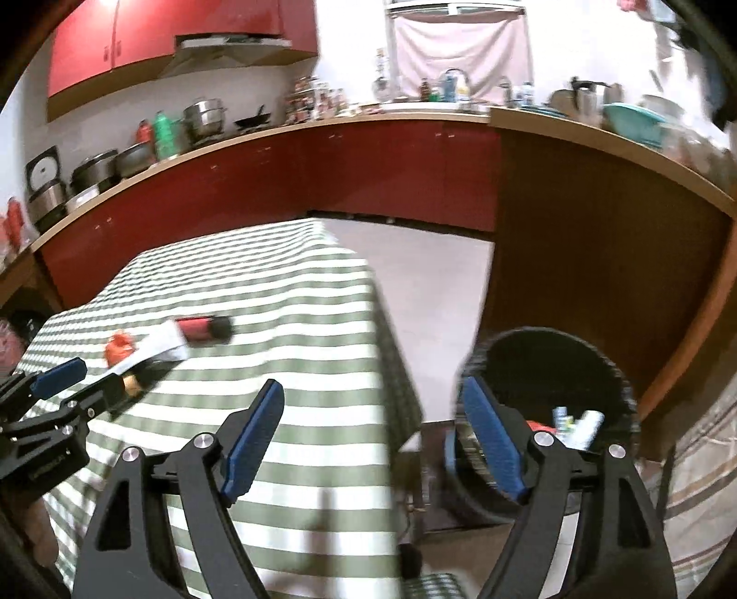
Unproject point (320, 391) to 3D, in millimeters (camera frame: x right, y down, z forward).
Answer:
(-37, 58, 195)

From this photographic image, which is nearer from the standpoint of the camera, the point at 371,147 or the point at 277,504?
the point at 277,504

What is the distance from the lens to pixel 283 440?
0.164 m

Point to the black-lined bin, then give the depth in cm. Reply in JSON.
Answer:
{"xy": [553, 369], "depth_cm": 30.3}

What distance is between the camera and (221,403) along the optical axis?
0.190m

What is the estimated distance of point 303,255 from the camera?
35.5cm

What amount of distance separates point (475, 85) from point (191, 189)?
196.5 cm

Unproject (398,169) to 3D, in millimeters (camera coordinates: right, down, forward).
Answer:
(157, -869, 1582)

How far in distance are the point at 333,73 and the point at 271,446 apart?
258.0 centimetres

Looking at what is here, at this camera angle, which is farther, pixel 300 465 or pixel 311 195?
pixel 311 195

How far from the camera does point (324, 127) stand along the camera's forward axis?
1.590m

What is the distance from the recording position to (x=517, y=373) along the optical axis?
0.318 metres

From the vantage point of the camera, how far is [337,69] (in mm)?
1678

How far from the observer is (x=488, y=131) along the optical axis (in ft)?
3.959

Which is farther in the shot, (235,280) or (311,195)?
(311,195)

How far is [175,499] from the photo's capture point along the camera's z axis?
0.125 m

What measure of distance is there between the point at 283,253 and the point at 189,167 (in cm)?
127.2

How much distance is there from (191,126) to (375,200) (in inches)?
53.46
